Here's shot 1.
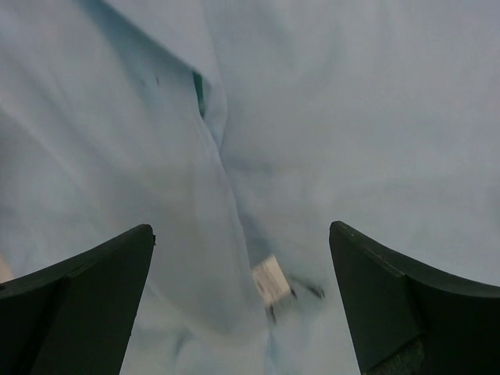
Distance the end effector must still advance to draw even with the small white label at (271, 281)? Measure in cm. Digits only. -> 2.6
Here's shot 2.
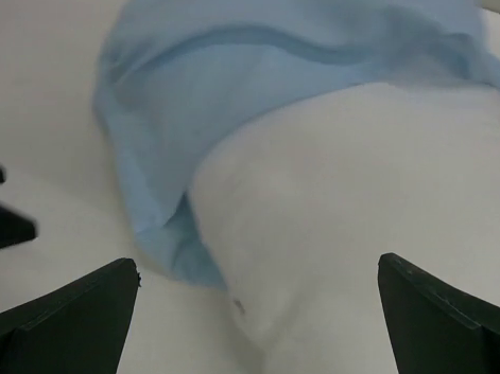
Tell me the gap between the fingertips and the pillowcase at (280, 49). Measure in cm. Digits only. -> 36.5
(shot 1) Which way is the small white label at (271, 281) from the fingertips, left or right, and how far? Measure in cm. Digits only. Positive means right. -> +2.2
